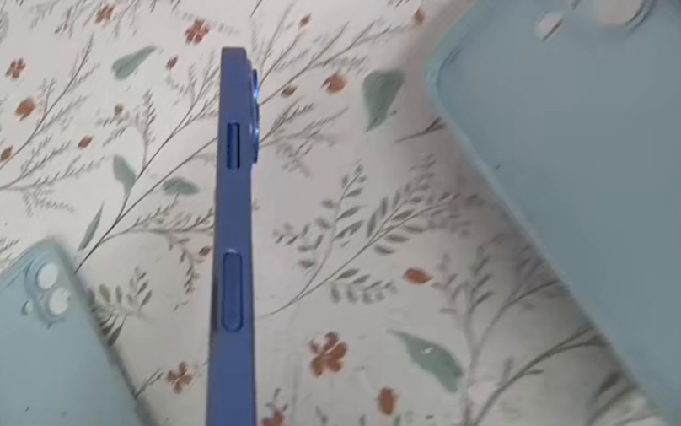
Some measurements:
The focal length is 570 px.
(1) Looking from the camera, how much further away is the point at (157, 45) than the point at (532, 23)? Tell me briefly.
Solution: 5.4 inches farther.
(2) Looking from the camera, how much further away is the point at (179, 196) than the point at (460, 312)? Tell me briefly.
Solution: 2.1 inches farther.
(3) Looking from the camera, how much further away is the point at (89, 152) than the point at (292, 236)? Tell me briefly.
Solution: 2.0 inches farther.
